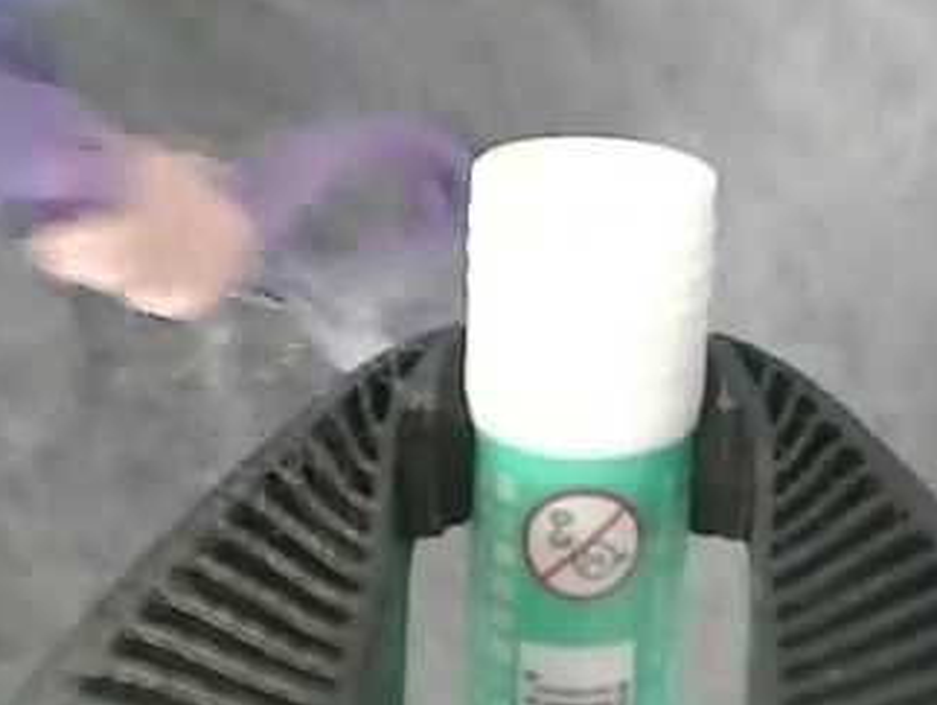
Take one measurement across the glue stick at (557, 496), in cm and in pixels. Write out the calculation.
True size ≈ 1.9 cm
Opposite edges: (474, 495), (686, 500)
Size in the image = √((686 - 474)² + (500 - 495)²) = 212 px
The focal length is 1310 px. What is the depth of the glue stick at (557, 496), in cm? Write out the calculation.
Distance from the camera = focal length × true size / size in the image = 1310 × 1.9 / 212 = 11.7 cm
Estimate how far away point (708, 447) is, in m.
0.123
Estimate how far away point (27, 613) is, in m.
0.235
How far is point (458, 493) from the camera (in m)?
0.121
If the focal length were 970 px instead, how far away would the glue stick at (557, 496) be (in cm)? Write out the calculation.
Distance from the camera = focal length × true size / size in the image = 970 × 1.9 / 212 = 8.7 cm
